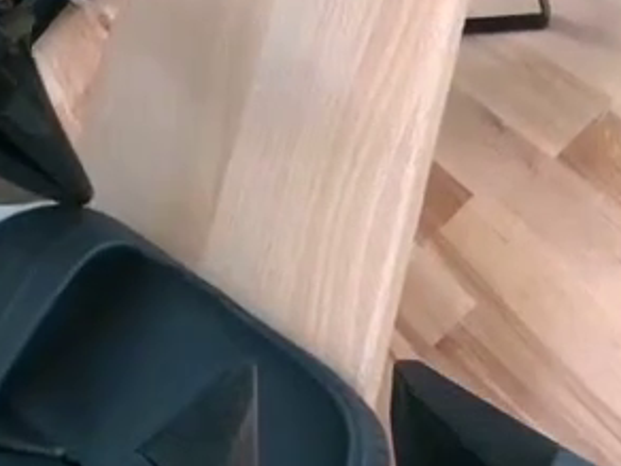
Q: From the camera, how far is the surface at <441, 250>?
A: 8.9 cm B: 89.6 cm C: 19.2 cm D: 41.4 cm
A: D
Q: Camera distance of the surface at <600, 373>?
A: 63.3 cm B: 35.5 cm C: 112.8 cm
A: B
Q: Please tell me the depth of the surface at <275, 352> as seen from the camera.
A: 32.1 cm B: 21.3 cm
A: B
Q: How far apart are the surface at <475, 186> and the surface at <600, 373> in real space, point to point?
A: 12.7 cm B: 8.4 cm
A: A
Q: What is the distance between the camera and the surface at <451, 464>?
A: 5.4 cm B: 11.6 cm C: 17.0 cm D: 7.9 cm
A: D
